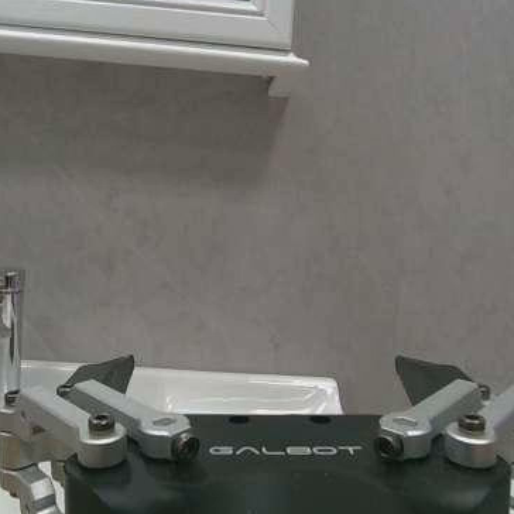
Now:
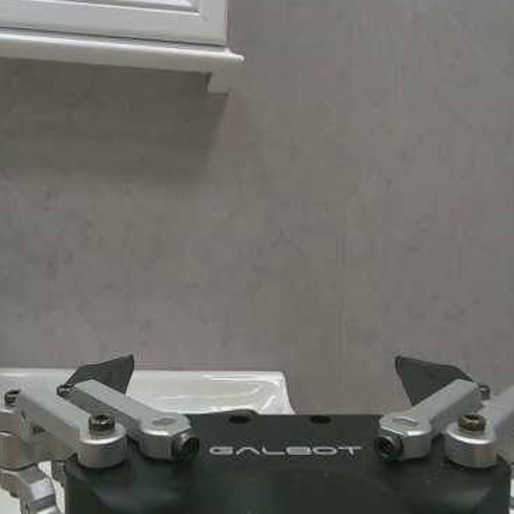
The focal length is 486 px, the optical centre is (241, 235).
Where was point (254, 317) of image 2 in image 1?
[308, 322]
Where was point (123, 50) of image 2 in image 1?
[191, 53]
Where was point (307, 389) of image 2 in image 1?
[359, 397]
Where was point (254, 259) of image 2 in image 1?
[310, 264]
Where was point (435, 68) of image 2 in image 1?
[501, 74]
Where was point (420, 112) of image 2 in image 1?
[483, 119]
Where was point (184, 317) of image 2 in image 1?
[238, 319]
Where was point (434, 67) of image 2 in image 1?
[499, 72]
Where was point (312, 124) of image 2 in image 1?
[372, 130]
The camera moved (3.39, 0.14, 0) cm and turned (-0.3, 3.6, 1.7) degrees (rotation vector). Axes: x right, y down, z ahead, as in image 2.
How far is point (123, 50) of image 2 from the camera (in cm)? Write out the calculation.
Same point in image 1: (191, 53)
Lens distortion: small
Without the rotation = (191, 53) rotated by (0.3, -3.6, -1.7) degrees = (154, 51)
Shift in x = 154 - 123 = 31 px
Pixels from centre = 154 - 241 = -87 px
Depth = (focal length * move right - pixels from centre * move ahead) / shift = (486 * 3.39 - (-87) * 0) / 31 = (1647.54 - 0) / 31 = 1647.54 / 31 = 53.1 cm
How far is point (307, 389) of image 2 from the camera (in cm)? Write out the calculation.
Same point in image 1: (359, 397)
Lens distortion: small
Without the rotation = (359, 397) rotated by (0.3, -3.6, -1.7) degrees = (332, 389)
Shift in x = 332 - 307 = 25 px
Pixels from centre = 332 - 241 = 91 px
Depth = (focal length * move right - pixels from centre * move ahead) / shift = (486 * 3.39 - 91 * 0) / 25 = (1647.54 - 0) / 25 = 1647.54 / 25 = 65.9 cm
